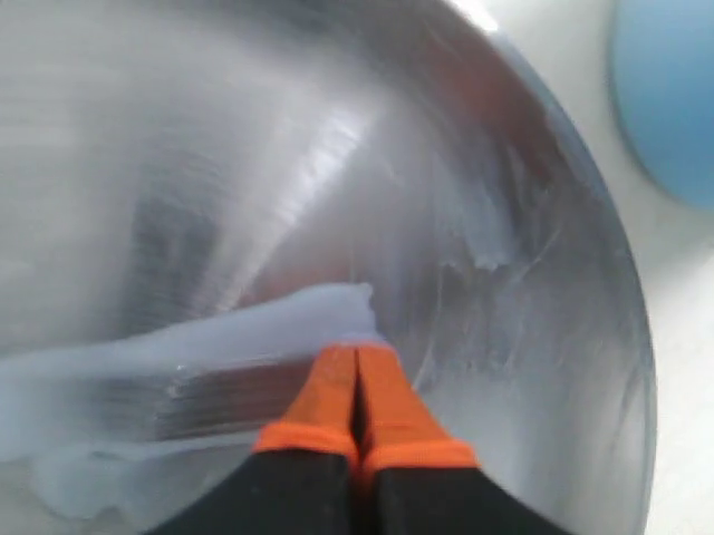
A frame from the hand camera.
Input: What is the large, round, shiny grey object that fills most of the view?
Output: It is a metal dish, like a shallow bowl or plate.
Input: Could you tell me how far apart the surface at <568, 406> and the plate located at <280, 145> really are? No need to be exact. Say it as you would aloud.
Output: Ten centimetres
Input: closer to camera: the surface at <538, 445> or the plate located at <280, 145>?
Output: The plate located at <280, 145>
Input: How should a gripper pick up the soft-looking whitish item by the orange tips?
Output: Pinch it gently so that it isn't squashed or torn.
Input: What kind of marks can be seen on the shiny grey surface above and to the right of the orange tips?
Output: Pale smears and streaks
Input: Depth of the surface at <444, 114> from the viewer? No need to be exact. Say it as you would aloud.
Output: Twelve centimetres
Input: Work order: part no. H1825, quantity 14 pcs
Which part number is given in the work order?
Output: H1825
